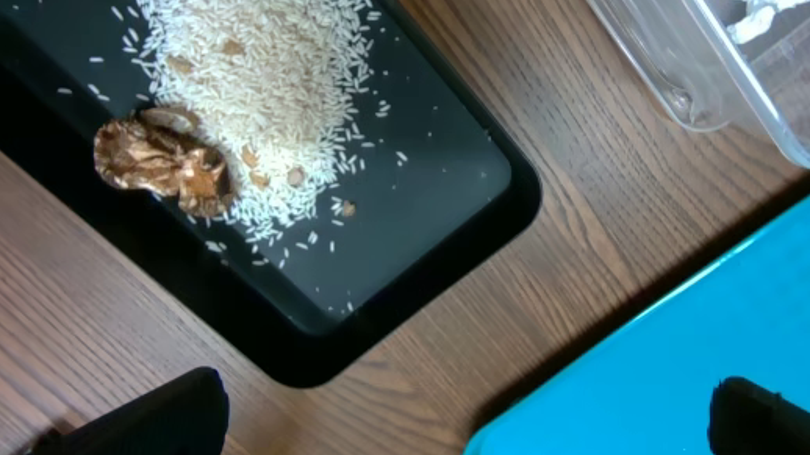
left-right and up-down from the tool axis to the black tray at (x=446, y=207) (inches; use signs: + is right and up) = [-1, -2]
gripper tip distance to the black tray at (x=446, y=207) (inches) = 8
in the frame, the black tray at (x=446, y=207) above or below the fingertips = above
